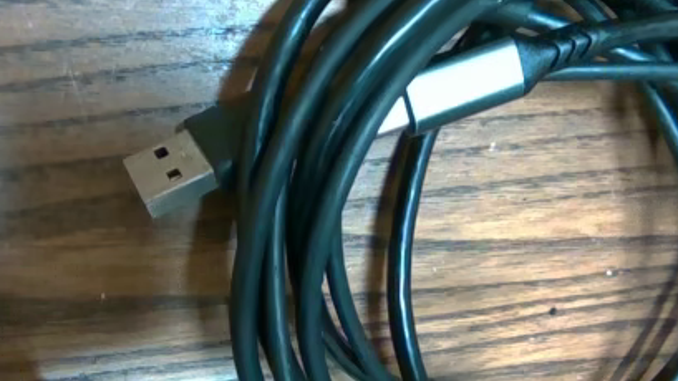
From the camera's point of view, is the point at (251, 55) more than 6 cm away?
Yes.
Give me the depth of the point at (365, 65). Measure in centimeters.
8.2 cm.
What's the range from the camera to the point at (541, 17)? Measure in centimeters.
9.5 cm.
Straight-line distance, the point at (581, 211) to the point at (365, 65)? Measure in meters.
0.073 m.
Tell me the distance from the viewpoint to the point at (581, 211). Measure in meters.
0.128 m.
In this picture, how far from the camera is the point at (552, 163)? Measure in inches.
4.9 in.
